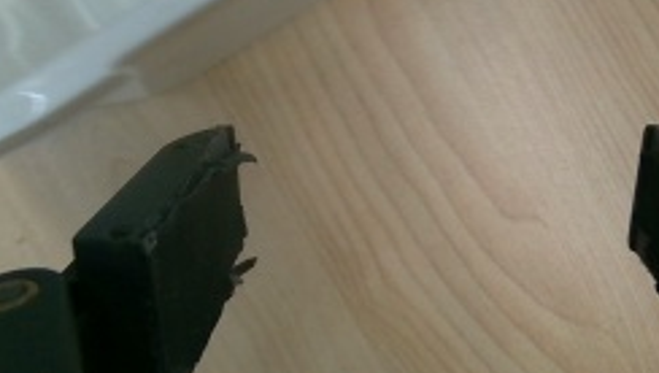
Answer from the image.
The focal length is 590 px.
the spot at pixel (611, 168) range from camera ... 8.9 in.
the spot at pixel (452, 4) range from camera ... 8.6 in.
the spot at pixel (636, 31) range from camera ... 8.5 in.
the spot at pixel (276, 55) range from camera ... 8.8 in.
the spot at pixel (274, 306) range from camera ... 9.5 in.
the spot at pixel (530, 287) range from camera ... 9.3 in.
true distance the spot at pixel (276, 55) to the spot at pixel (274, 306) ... 3.9 in.
